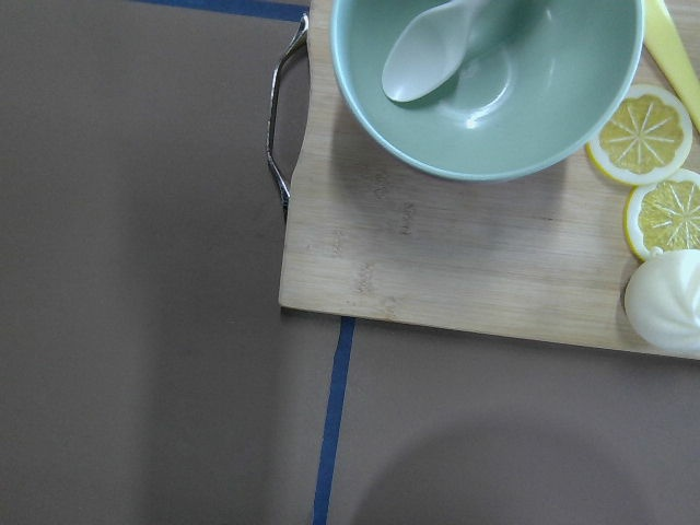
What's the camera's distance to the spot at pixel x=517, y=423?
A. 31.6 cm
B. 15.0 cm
A
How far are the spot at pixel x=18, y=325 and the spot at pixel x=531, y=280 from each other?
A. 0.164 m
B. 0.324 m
B
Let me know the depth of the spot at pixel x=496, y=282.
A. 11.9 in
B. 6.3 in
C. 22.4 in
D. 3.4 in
A
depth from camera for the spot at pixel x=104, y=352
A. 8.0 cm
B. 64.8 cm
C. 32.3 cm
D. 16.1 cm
C
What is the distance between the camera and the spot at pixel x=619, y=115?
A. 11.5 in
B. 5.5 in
A
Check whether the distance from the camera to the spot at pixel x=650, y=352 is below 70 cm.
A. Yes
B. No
A
